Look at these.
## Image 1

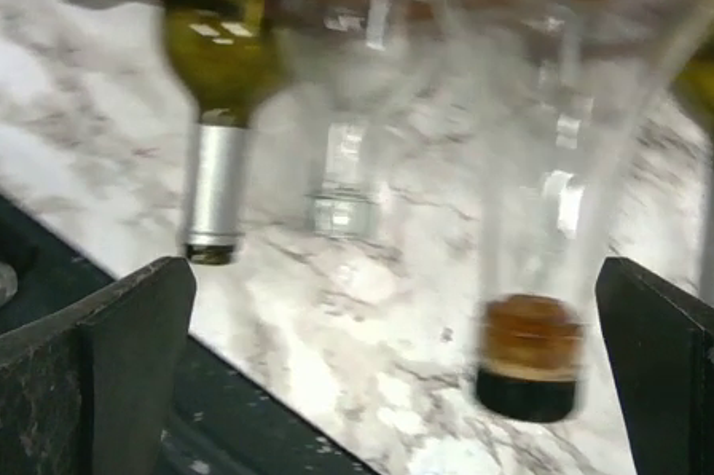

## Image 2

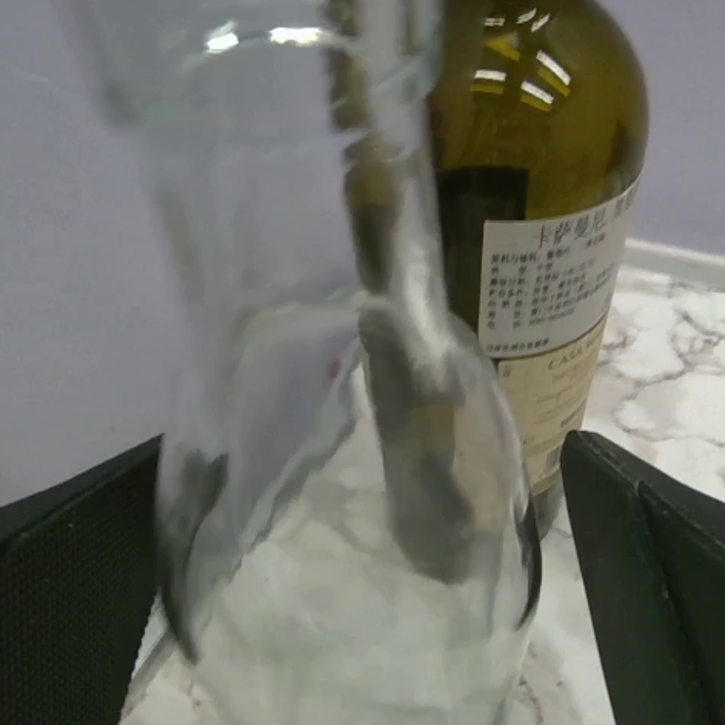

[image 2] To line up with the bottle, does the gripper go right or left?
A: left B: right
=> B: right
